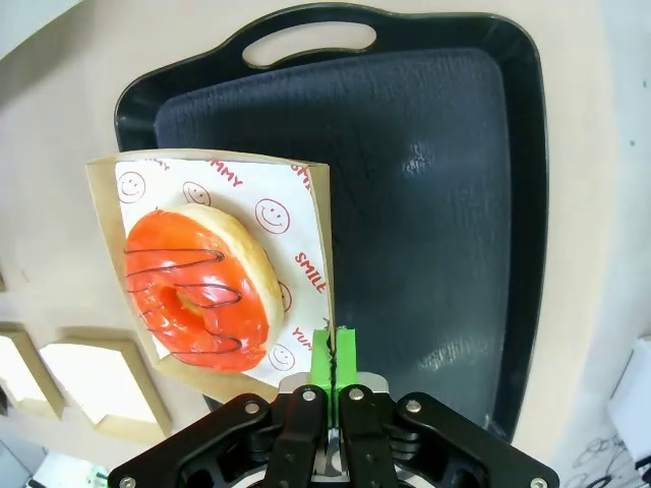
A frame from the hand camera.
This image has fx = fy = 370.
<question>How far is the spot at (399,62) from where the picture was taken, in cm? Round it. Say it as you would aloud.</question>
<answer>twenty-one centimetres</answer>
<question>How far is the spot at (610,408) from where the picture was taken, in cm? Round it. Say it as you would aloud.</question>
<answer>one hundred thirty-seven centimetres</answer>
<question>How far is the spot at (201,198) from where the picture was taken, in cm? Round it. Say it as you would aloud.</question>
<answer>fifteen centimetres</answer>
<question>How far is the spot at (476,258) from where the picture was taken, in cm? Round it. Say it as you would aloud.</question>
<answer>twenty-six centimetres</answer>
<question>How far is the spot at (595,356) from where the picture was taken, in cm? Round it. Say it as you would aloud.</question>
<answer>one hundred twenty-nine centimetres</answer>
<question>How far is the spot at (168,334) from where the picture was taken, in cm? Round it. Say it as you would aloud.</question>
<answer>sixteen centimetres</answer>
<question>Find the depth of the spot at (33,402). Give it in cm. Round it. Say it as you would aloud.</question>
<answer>forty centimetres</answer>
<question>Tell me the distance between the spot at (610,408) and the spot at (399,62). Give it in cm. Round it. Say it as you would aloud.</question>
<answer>two hundred two centimetres</answer>
